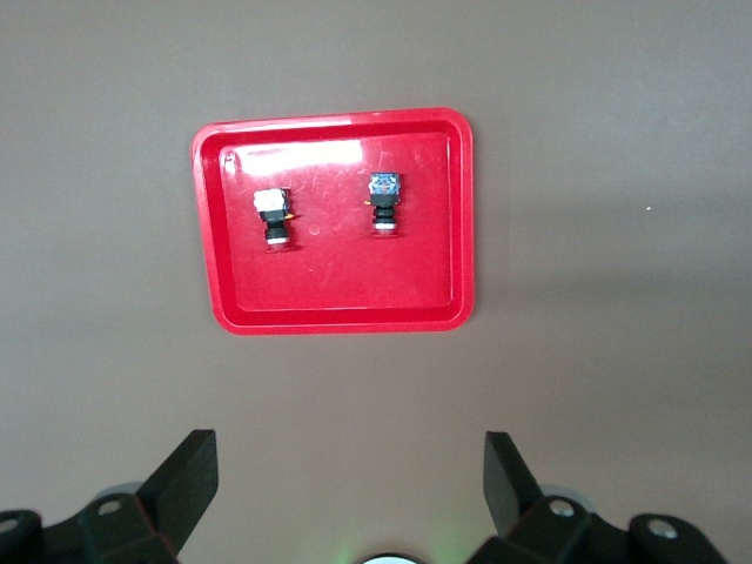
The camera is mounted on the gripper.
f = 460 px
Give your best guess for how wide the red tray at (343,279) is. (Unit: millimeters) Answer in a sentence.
Measured across, the red tray at (343,279) comes to 332 mm.
